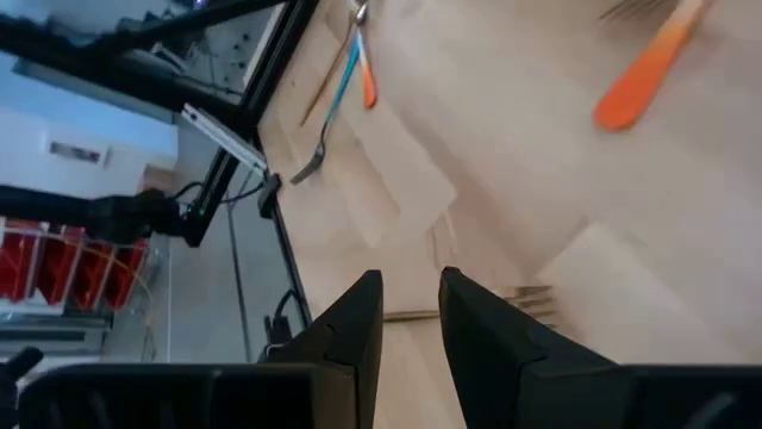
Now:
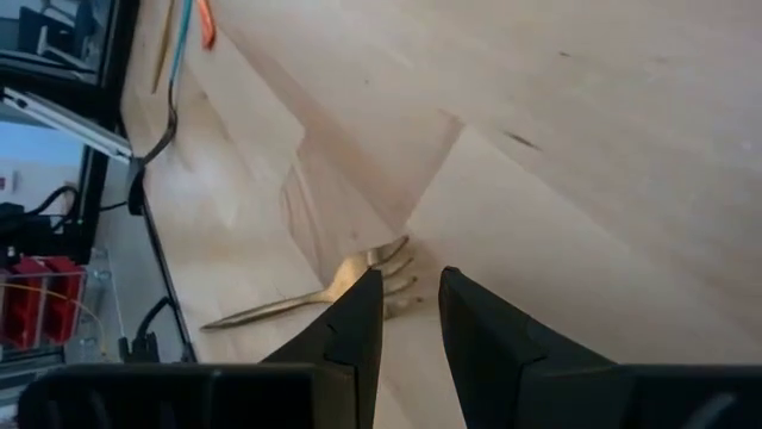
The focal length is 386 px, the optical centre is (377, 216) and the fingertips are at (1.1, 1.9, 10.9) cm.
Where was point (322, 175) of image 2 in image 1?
[469, 229]
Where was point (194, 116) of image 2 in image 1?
[343, 156]
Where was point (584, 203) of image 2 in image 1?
[676, 290]
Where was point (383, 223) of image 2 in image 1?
[518, 271]
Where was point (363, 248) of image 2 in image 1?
[499, 285]
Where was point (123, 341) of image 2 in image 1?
[266, 318]
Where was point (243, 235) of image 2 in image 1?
[386, 257]
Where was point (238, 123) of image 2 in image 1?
[391, 173]
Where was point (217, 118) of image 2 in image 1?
[370, 165]
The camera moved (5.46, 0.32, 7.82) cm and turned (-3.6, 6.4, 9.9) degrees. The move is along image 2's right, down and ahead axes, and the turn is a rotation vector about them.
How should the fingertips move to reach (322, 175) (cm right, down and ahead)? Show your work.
Match in image 1: (469, 229)
Lens distortion: small
Corrected for the turn = (469, 229) rotated by (3.6, -6.4, -9.9) degrees = (423, 193)
Shift in x = 423 − 322 = 101 px
Pixels from centre = 423 − 377 = 46 px
Depth = (focal length × move right − pixels from centre × move ahead) / shift = (386 × 5.46 − 46 × 7.82) / 101 = (2107.56 − 359.72) / 101 = 1747.84 / 101 = 17.3 cm
Right of the camera = (x − centre x) × depth / focal length = (322 − 377) × 17.3 / 386 = -2.5 cm
Down from the camera = (y − centre y) × depth / focal length = (175 − 216) × 17.3 / 386 = -1.8 cm
Offset = (right, down, depth) − fingertips = (-2.5, -1.8, 17.3) − (1.1, 1.9, 10.9) = (-3.6, -3.7, 6.4) cm
Would closing now pinch that exact spot? no
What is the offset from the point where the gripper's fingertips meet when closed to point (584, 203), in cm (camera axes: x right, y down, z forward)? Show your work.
Match in image 1: (676, 290)
Lens distortion: small, but the point shifts too little to triangulate reliably
Depth ≈ 9.3 cm
Right of the camera = (x − centre x) × depth / focal length = (584 − 377) × 9.3 / 386 = 5.0 cm
Down from the camera = (y − centre y) × depth / focal length = (203 − 216) × 9.3 / 386 = -0.3 cm
Offset = (right, down, depth) − fingertips = (5.0, -0.3, 9.3) − (1.1, 1.9, 10.9) = (3.9, -2.2, -1.6) cm
Would closing now pinch that exact spot? no
